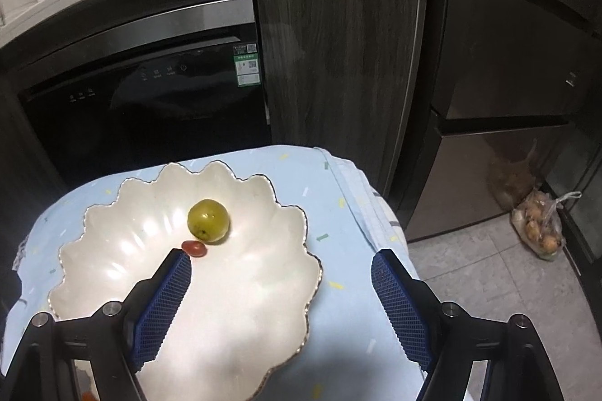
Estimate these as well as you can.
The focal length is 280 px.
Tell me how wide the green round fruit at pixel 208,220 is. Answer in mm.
approx. 48 mm
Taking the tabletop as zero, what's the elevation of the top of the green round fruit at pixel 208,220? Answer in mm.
approx. 48 mm
